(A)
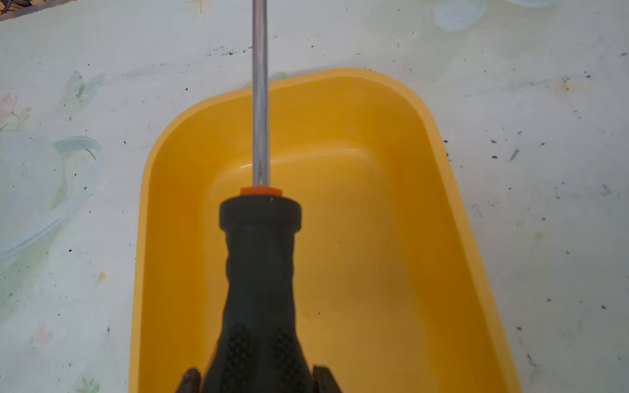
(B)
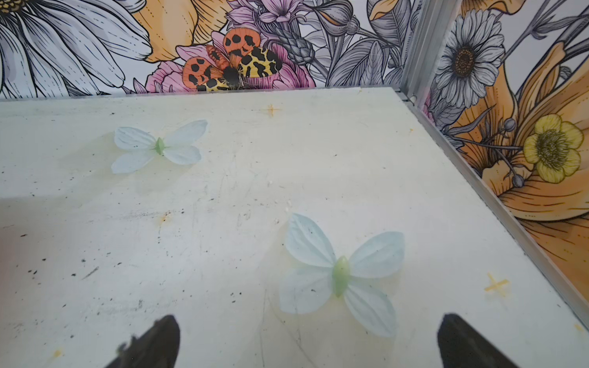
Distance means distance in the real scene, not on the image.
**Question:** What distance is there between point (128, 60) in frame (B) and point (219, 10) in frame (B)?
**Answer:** Around 14.9 cm, point to point.

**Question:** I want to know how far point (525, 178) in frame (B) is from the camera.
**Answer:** 28.6 cm from the camera.

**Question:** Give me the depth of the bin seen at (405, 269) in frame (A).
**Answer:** It's roughly 21.5 cm from the lens.

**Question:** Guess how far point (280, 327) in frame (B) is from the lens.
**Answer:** Looks like 18.3 cm.

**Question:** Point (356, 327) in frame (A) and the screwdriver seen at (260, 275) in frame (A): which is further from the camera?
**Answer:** Point (356, 327) in frame (A) is further.

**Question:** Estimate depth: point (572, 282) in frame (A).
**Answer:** I'd say 21.3 cm.

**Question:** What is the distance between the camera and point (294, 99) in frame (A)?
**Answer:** 20.2 cm from the camera.

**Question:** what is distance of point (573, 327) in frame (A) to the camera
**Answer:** It's about 20.5 cm away.

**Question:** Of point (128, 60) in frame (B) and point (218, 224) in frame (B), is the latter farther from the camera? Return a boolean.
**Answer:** false

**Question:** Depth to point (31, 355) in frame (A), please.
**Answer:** Looks like 21.3 cm.

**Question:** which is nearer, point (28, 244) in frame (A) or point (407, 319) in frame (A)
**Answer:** Point (407, 319) in frame (A) is nearer the lens.

